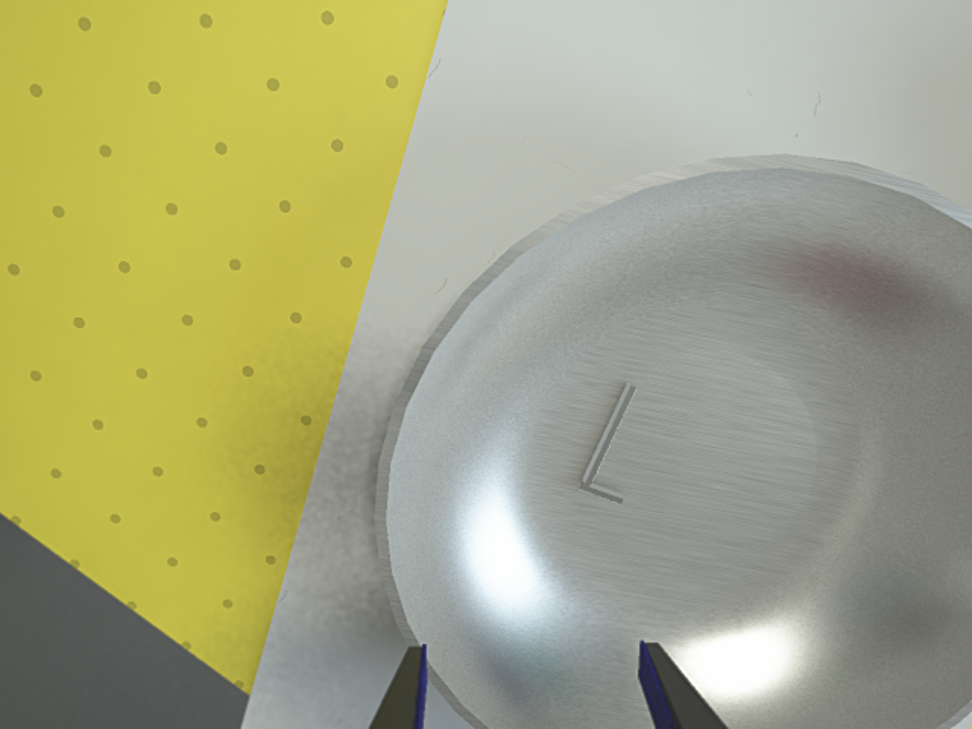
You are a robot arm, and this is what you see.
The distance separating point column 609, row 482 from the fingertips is 98 millimeters.
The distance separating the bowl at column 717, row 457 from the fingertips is 112 millimeters.
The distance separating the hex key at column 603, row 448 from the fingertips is 94 millimeters.
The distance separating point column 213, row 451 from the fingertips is 135 millimeters.
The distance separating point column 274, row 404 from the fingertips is 123 millimeters.
